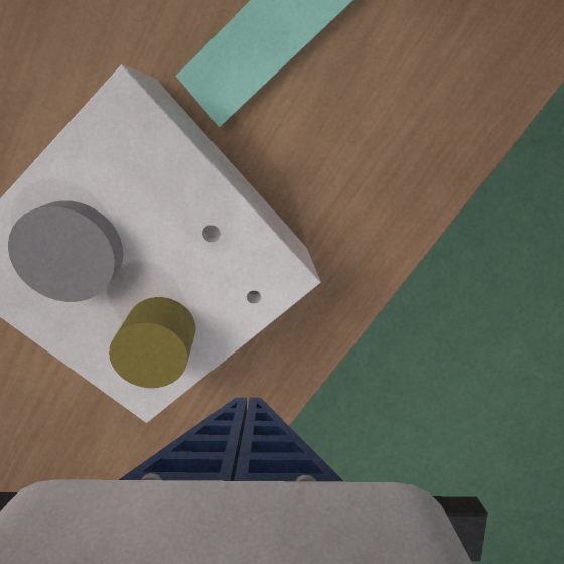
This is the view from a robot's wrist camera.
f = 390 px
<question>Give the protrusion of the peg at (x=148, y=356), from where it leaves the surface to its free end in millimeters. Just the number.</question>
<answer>26</answer>
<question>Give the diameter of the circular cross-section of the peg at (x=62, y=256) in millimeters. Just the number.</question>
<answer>43</answer>
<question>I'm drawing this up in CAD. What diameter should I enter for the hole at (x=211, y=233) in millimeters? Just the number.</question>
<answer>8</answer>
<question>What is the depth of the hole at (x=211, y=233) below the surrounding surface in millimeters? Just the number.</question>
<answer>8</answer>
